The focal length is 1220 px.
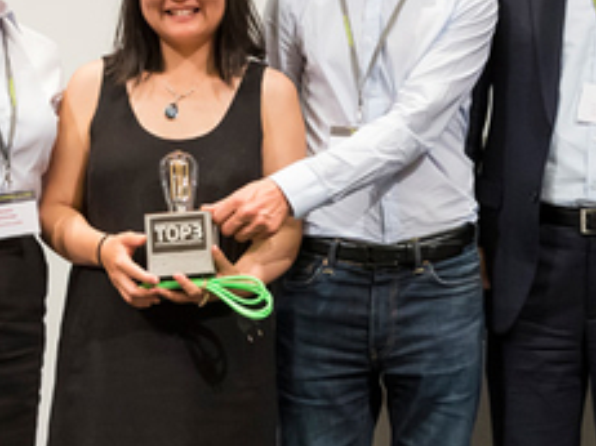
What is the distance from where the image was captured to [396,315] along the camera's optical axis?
7.69 feet

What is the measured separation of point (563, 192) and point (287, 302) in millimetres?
611

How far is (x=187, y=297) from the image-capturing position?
2.10m

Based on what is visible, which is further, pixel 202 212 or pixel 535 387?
pixel 535 387

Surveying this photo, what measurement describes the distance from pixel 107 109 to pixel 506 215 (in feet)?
2.75

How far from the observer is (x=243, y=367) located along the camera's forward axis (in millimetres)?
2190

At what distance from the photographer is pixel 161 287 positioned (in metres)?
2.06

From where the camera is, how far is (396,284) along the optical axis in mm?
2346

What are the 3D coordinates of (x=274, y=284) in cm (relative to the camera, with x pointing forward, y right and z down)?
(242, -4, 12)

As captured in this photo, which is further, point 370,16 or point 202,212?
point 370,16

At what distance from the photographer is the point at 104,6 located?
314 cm

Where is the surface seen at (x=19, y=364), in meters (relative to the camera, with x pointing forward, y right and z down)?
(2.28, -0.50, 0.25)

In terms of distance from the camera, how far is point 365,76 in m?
2.37

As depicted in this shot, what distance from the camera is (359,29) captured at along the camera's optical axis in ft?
7.84

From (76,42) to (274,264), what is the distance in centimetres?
121

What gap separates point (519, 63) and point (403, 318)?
0.59 meters

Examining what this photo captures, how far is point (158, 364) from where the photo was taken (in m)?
2.16

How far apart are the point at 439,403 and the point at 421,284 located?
25cm

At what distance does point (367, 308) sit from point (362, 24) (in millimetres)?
557

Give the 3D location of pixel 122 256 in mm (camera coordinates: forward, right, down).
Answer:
(2075, -289, 55)
